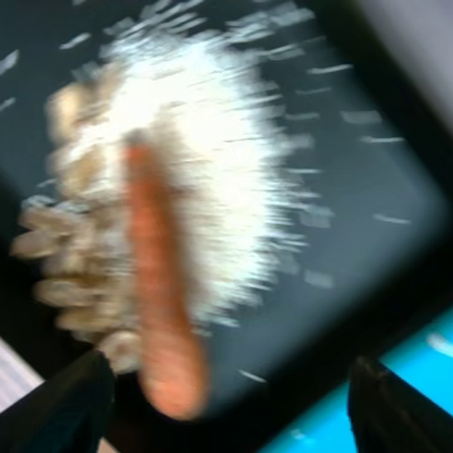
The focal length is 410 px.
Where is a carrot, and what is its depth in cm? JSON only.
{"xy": [173, 356], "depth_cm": 17.0}
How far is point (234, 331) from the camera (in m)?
0.201
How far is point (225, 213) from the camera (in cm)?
19.0
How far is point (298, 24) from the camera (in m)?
0.179
